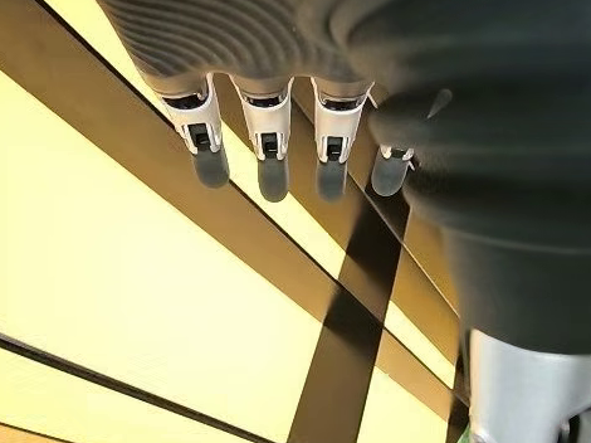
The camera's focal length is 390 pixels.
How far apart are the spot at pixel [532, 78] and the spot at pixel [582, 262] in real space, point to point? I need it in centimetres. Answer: 3.3 cm.
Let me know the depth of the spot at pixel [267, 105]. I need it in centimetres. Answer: 15.4 cm.
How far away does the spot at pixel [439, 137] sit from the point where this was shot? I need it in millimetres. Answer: 67 mm.
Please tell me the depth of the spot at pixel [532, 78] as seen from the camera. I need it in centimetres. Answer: 5.5 cm.
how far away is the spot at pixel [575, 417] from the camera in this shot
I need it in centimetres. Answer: 9.0 cm.
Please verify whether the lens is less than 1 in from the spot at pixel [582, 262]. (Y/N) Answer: N.
